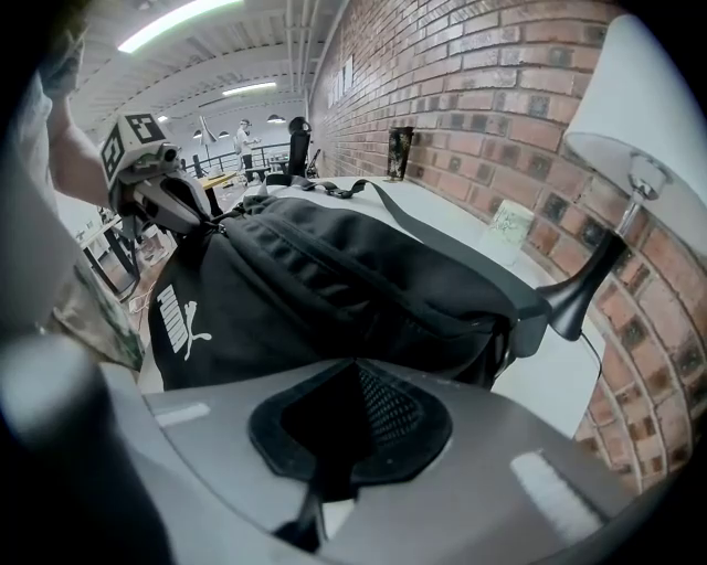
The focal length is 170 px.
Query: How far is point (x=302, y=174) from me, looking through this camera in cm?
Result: Roughly 141.3 cm.
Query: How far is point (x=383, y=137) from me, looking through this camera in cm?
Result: Roughly 67.4 cm.
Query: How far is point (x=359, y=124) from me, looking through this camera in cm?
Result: Roughly 89.7 cm.
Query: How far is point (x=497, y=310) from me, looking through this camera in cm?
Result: Roughly 9.0 cm.
